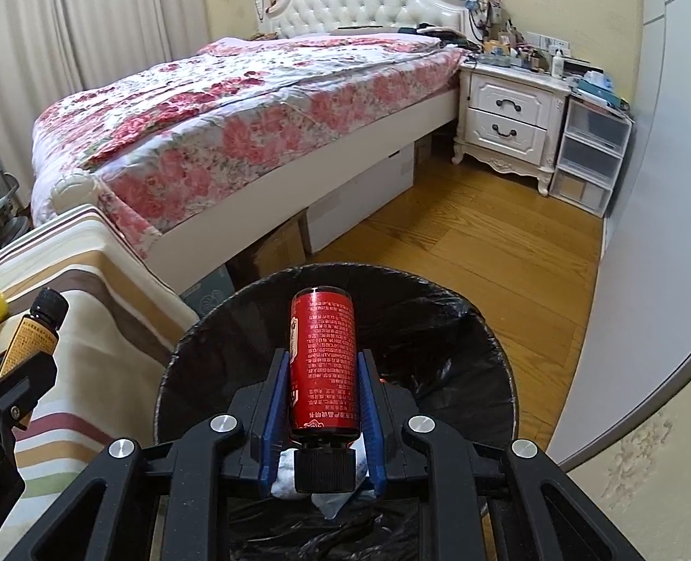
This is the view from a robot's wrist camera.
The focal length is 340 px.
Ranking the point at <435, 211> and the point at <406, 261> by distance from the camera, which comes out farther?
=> I think the point at <435, 211>.
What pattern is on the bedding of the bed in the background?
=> A pink and red floral pattern
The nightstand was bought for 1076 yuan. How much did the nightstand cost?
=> 1076 yuan
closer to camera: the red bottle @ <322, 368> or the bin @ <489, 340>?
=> The red bottle is nearer the lens.
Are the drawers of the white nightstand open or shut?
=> The nightstand's drawers are shut.
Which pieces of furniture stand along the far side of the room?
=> A bed, a nightstand and a plastic drawer unit
